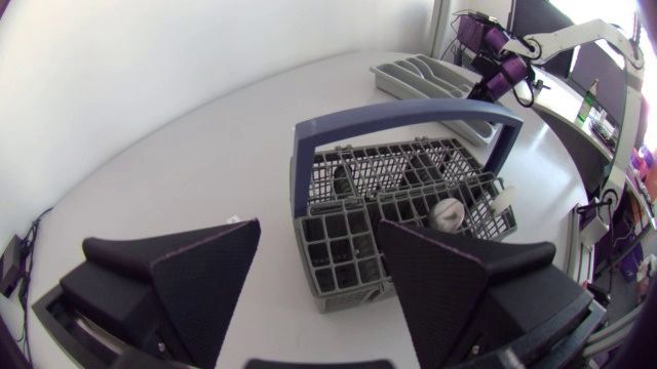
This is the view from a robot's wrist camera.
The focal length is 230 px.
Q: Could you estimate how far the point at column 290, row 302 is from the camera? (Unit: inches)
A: ~9.6in
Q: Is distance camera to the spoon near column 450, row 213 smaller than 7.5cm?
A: No
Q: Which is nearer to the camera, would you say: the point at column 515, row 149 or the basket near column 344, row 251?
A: The basket near column 344, row 251
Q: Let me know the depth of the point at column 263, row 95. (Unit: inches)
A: ~22.6in
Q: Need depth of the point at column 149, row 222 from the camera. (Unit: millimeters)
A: ~310mm
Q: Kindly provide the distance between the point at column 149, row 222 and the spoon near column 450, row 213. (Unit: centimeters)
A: ~42.5cm
